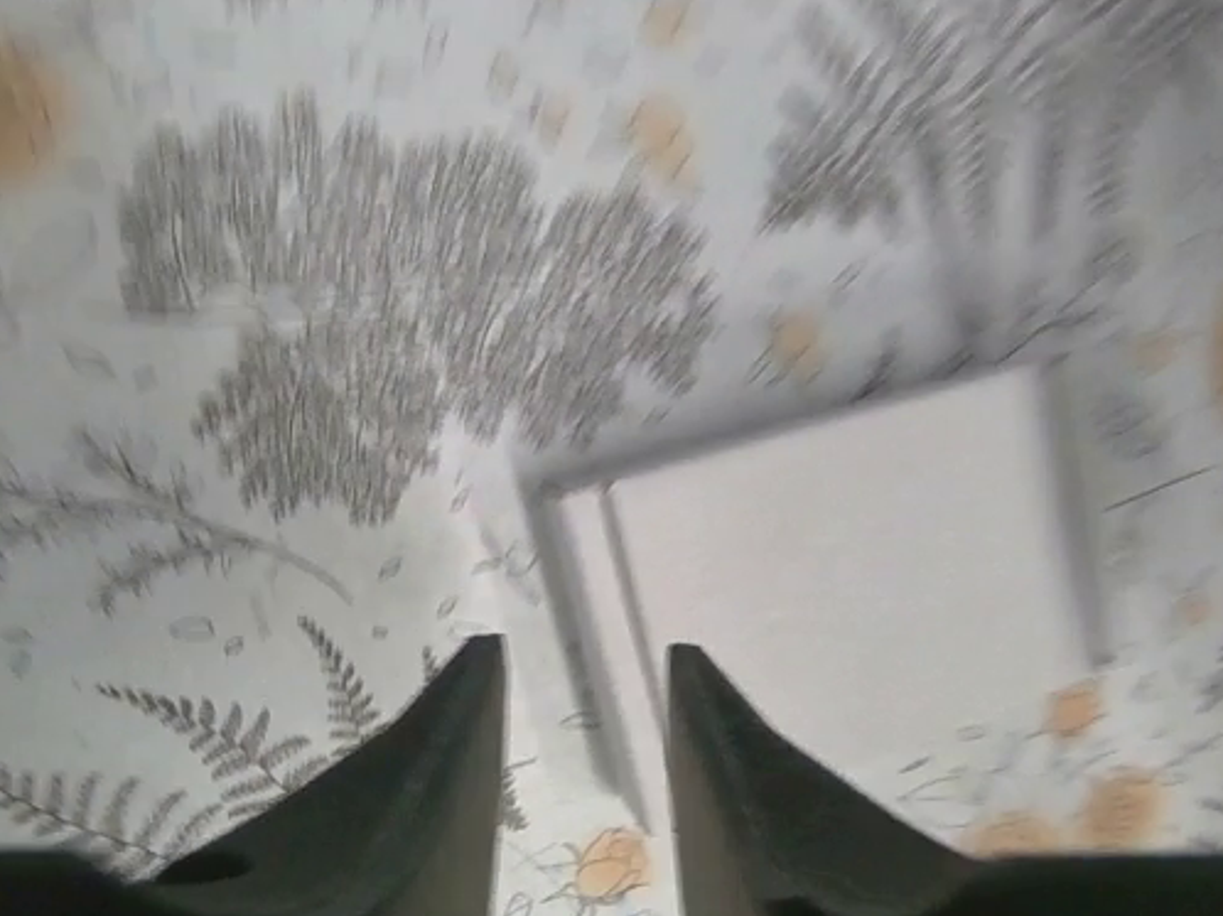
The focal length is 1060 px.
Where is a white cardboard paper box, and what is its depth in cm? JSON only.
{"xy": [850, 548], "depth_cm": 24.6}
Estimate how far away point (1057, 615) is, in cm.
26.7
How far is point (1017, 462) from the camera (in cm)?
25.6
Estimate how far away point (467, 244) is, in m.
0.24
